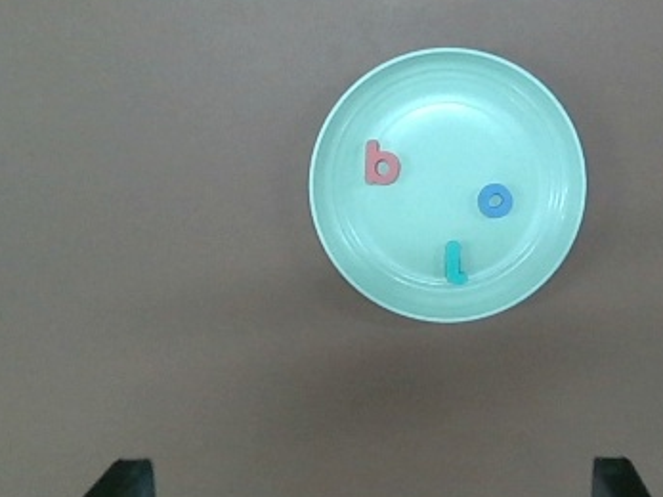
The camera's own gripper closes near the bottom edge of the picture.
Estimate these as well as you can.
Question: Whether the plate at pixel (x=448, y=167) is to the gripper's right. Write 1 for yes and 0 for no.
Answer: 1

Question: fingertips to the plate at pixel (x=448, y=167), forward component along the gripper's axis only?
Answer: 15.3 in

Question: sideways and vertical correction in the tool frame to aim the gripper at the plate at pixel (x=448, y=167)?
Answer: 1.1 in to the right and 1.9 in up

